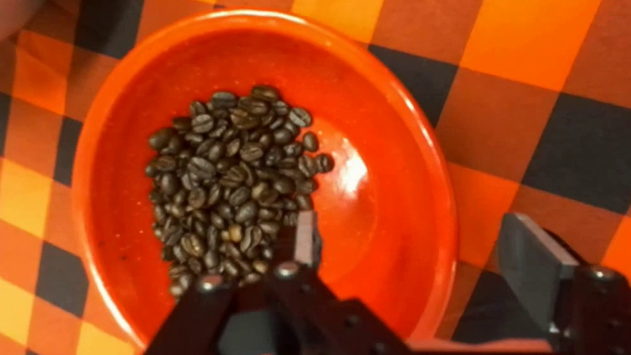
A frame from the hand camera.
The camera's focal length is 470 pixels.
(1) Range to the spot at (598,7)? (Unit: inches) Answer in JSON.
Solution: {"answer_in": 7.1}
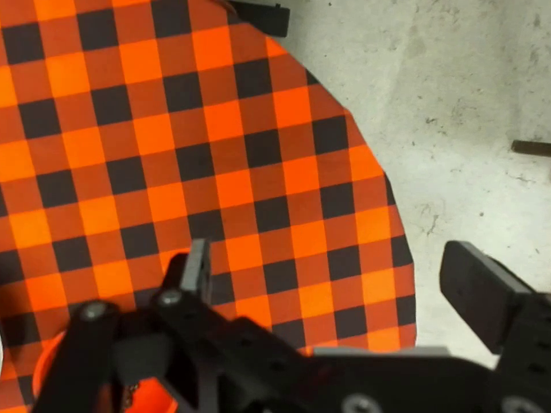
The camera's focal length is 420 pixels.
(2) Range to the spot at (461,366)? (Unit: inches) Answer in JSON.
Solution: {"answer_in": 3.8}
